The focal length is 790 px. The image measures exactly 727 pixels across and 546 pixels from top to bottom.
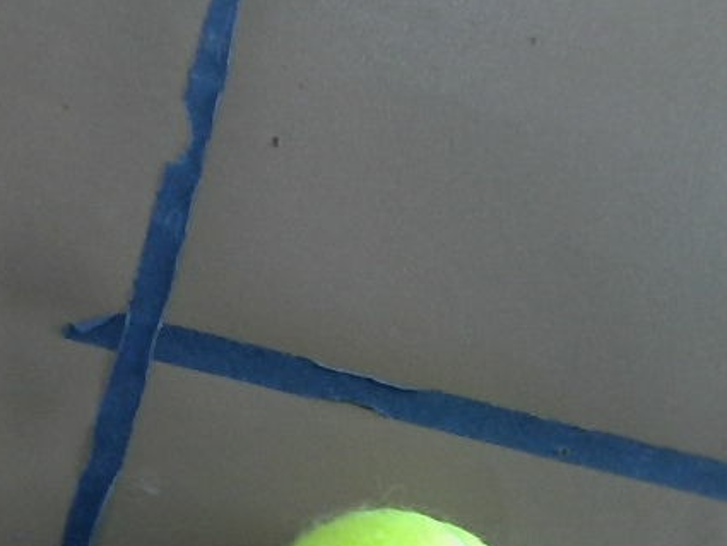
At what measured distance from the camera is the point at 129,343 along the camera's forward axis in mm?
201

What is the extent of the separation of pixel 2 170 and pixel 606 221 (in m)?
0.159

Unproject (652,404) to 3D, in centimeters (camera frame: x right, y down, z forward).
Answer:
(7.6, 3.5, 21.6)

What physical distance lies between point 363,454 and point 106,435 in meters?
0.066

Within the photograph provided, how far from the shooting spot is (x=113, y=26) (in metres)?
0.202

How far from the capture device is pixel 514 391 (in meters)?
0.212

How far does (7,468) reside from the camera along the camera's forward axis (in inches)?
7.79

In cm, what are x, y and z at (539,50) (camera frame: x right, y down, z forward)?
(4.7, -6.0, 21.3)

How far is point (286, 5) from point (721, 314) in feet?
0.465

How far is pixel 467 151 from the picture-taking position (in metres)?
0.211

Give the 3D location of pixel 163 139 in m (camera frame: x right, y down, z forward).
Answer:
(-0.052, -0.035, 0.203)

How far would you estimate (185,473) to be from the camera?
0.663 feet

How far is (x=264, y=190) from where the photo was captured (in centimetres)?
20.5

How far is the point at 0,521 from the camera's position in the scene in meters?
0.197

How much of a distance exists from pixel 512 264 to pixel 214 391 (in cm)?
8.5

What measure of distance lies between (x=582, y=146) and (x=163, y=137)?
4.38 inches

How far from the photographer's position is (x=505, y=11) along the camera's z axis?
212mm

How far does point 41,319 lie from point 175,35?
0.268 feet
